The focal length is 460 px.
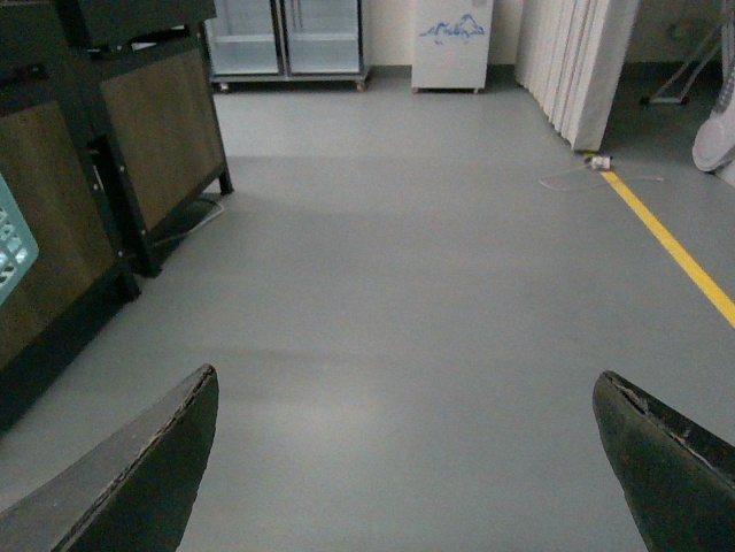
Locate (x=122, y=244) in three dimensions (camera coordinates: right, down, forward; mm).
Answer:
(-645, -98, 1195)

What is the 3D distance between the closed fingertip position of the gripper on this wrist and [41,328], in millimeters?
1078

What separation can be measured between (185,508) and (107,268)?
1214mm

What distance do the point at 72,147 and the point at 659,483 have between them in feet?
4.009

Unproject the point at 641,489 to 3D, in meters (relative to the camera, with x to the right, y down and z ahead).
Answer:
(0.051, 0.039, 0.084)

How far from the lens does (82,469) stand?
2.66 inches

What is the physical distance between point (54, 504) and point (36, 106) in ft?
3.717

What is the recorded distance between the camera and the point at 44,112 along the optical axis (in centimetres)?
93.8

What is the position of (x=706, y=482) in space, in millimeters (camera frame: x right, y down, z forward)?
(53, 31, 70)

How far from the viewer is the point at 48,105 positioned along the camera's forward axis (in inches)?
37.31

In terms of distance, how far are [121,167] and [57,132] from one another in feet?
0.609

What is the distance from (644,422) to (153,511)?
87 millimetres

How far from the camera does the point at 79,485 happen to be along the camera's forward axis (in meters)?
0.065

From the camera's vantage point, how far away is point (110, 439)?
74 millimetres

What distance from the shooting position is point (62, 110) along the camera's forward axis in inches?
38.75

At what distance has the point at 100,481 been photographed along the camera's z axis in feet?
0.214

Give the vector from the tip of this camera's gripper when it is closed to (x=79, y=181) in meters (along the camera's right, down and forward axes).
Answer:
(-0.665, -0.252, 0.934)

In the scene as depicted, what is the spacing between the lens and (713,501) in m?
0.069

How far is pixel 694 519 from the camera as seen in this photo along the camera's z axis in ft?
0.240

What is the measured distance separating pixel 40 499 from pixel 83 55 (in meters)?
1.272
